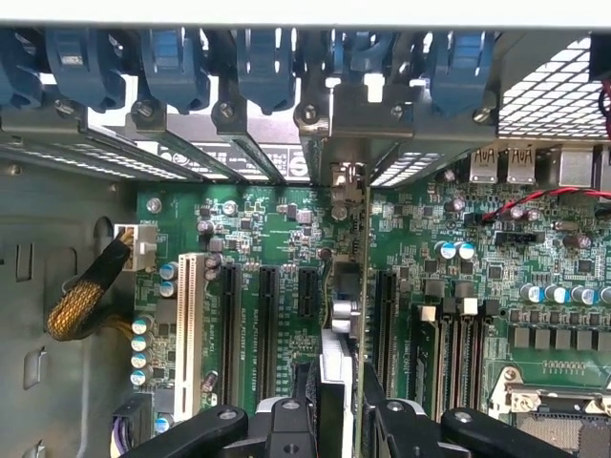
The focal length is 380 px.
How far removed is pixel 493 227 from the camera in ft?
0.64

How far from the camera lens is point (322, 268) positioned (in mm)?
202

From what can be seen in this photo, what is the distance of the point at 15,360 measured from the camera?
0.451 feet

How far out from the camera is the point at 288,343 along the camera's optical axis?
7.99 inches

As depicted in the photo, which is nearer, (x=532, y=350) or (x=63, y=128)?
(x=63, y=128)

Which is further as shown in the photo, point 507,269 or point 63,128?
point 507,269

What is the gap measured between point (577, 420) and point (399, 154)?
188 mm

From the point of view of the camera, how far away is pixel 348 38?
0.08 metres

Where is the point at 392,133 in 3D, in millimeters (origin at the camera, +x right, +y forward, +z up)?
(21, 91, 24)

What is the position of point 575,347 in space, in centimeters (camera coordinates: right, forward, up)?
(13.9, 19.1, -5.9)

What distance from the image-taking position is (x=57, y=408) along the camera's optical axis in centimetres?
16.0

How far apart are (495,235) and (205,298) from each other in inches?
6.21

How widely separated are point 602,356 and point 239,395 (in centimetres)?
19.4

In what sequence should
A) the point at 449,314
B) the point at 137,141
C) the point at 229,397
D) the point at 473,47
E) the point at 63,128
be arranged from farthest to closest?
the point at 229,397, the point at 449,314, the point at 137,141, the point at 63,128, the point at 473,47

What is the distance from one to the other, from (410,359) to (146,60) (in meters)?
0.18

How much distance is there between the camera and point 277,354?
0.20 metres

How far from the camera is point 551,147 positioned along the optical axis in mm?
171
